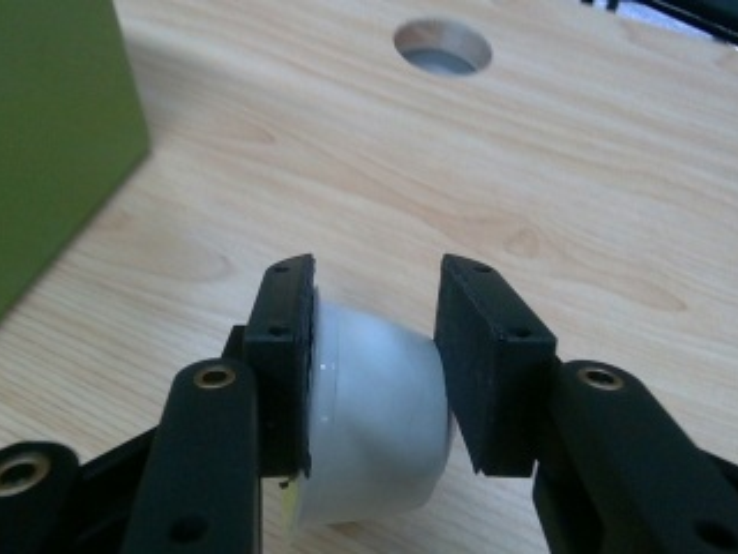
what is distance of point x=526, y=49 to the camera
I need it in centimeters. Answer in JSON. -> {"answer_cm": 26.6}
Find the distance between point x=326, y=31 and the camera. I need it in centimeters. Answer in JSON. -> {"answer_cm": 25.0}
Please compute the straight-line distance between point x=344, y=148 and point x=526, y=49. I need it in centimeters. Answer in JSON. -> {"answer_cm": 12.7}
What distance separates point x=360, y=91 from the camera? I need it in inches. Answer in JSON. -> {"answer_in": 9.0}
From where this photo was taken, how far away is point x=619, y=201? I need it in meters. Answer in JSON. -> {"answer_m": 0.211}
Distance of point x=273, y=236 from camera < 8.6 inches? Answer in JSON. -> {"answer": true}
